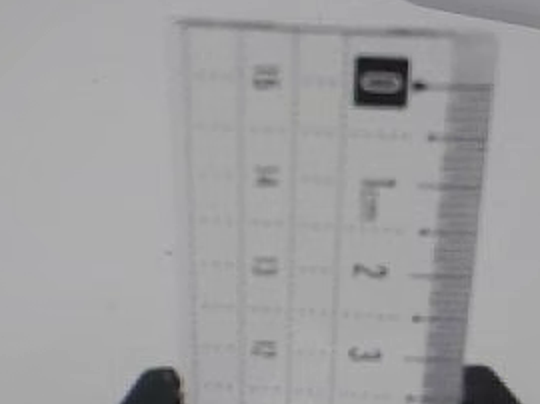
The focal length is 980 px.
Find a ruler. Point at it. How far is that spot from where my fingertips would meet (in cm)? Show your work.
Where the fingertips would meet: pixel (310, 396), depth ≈ 12.1 cm
Ruler: pixel (331, 139), depth ≈ 9.0 cm
Ahead = object depth − fingertip depth = 9.0 − 12.1 = -3.1 cm
Right of the fingertips ≈ 0.2 cm
Down from the fingertips ≈ -3.0 cm
Distance = √(ahead² + right² + down²) = √((-3.1)² + 0.2² + (-3.0)²) = 4.3 cm
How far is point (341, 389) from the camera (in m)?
0.103
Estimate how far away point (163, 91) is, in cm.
63.6
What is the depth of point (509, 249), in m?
0.484
